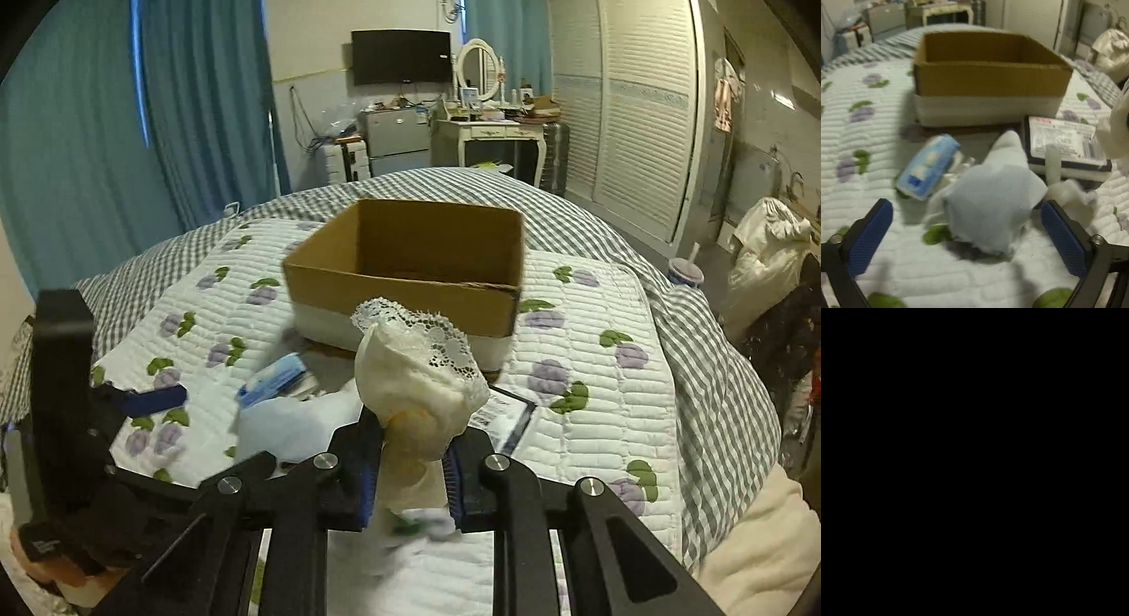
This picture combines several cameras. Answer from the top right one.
<question>how about the spot at pixel (931, 17), is it farther than 51 in from the camera
Return a boolean.</question>
<answer>True</answer>
<question>Report the depth value at the pale blue cloth at (991, 202).</question>
<answer>Approx. 5.1 in</answer>
<question>Camera distance of the blue tissue pack at (928, 169)?</question>
<answer>Approx. 6.8 in</answer>
<question>Need the farther of the open cardboard box at (988, 70) and the floral quilt at (821, 158) from the camera.</question>
<answer>The floral quilt</answer>
<question>What's the depth to the white label at (1065, 140)?</question>
<answer>Approx. 7.7 in</answer>
<question>Please give distance of the pale blue cloth at (991, 202) from the white label at (1065, 140).</question>
<answer>Approx. 4.9 in</answer>
<question>In three-dimensional space, how far apart are the open cardboard box at (988, 70) and the spot at pixel (842, 217)?</question>
<answer>Approx. 9.6 in</answer>
